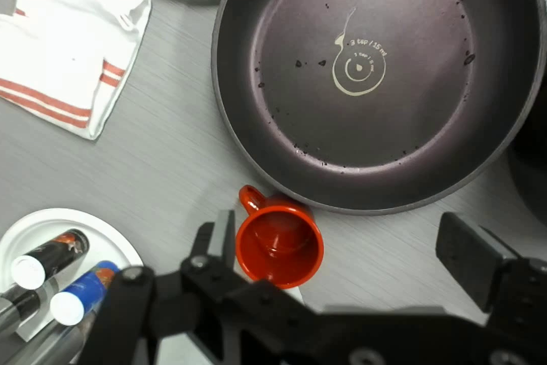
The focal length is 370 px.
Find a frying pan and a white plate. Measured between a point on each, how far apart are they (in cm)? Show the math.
Frying pan: at (381, 116), depth ≈ 41.5 cm
White plate: at (106, 238), depth ≈ 47.7 cm
Gap in the image plane ≈ 36.4 cm
Depth gap = 47.7 − 41.5 = 6.2 cm
Distance = √(gap in the image plane² + depth gap²) = √(36.4² + 6.2²) = 36.9 cm
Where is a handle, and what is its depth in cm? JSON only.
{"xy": [247, 191], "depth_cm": 39.6}
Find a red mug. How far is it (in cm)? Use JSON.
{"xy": [278, 248], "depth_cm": 44.8}
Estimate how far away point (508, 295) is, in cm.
9.6
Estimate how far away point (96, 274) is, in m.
0.454
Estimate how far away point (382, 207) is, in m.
0.386
